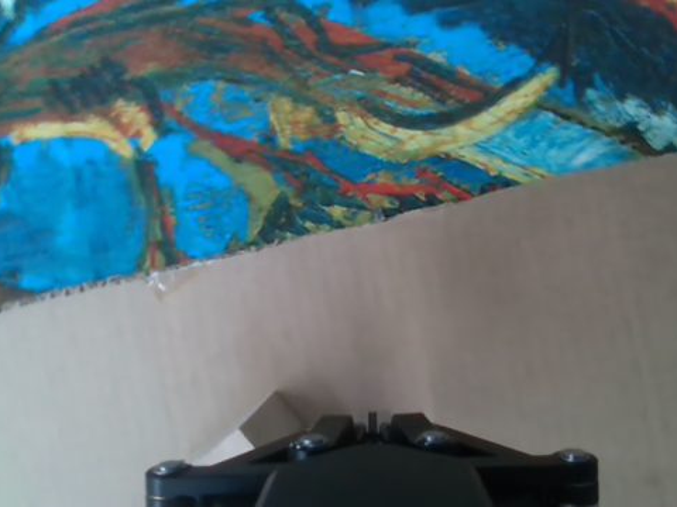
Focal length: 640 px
depth from camera for the point at (333,402) 30.7 cm
How far into the scene is the point at (468,164), counting from the camera? 30.0 cm
Determine whether the point at (16,92) is located at a distance greater than 10 cm from the camera. yes
How much distance separates the camera from the point at (260,344)? 31.1 cm
The point at (333,402) to the point at (468,164), how far? 13.1 cm
Let me know the depth of the point at (401,64). 30.2 cm
